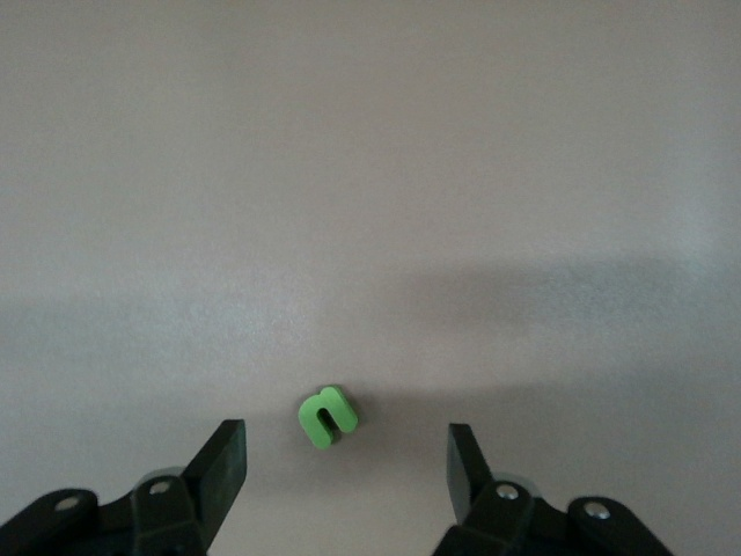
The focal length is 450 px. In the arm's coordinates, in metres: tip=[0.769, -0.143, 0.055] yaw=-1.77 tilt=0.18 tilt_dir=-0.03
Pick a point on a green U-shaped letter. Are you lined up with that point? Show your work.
Green U-shaped letter: pixel (329, 416)
Spot straight below the gripper: (356, 423)
Offset right in the image ≈ -0.014 m
Offset up in the image ≈ 0.002 m
Image right, in the arm's axes = (cos(yaw), sin(yaw)) = (cos(-1.77), sin(-1.77)) = (-0.198, -0.980)
Image up, in the arm's axes = (-sin(yaw), cos(yaw)) = (0.980, -0.198)
Move = offset right · image right + offset up · image up = -0.014 · (-0.198, -0.980) + 0.002 · (0.980, -0.198) = (0.005, 0.013) m
Goal = tip + move = (0.769, -0.143) + (0.005, 0.013) = (0.774, -0.130) m
Length of the move = √(0.005² + 0.013²) = 0.014 m
Lined up (within 0.02 m)? 0.014 < 0.02, so yes
